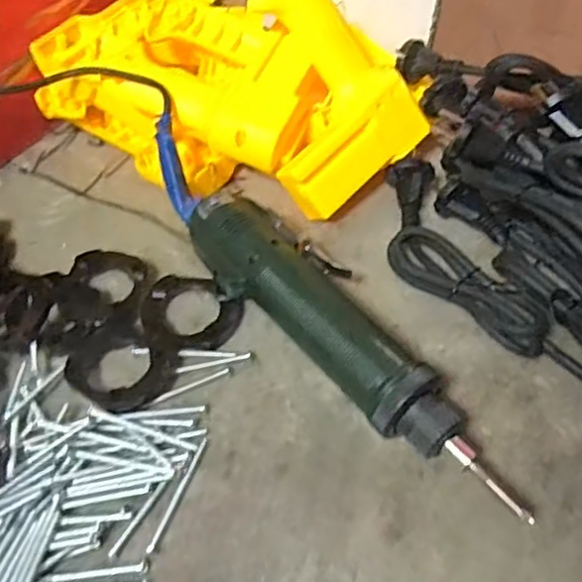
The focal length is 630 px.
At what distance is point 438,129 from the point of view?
0.439 metres

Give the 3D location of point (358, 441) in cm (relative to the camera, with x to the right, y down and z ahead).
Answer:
(3.6, 8.0, 34.3)

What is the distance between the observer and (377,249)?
1.385ft

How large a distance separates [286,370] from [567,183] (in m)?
0.196

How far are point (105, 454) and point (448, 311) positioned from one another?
215mm

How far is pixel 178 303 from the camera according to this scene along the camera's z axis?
397mm

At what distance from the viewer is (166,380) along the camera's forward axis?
360 millimetres

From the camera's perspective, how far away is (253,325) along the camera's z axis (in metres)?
0.386

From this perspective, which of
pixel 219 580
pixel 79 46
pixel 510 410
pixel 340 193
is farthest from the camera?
pixel 79 46

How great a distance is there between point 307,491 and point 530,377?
5.60 inches

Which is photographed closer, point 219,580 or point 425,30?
point 219,580

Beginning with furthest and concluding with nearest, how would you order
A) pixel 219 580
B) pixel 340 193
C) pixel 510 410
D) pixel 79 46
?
pixel 79 46
pixel 340 193
pixel 510 410
pixel 219 580

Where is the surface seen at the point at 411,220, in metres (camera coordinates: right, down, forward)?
(0.081, -0.047, 0.424)

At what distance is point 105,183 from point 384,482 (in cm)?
29.5

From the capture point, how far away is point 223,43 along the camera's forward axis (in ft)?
1.553

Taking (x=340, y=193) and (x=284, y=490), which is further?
(x=340, y=193)

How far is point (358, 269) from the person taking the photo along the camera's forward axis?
41.5cm

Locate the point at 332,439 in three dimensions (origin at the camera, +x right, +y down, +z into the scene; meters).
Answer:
(0.022, 0.080, 0.344)

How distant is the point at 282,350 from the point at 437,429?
0.106 m

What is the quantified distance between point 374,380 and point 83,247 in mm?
227

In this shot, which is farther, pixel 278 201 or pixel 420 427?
pixel 278 201

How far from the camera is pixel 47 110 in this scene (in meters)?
0.468

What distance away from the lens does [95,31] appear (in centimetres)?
48.1
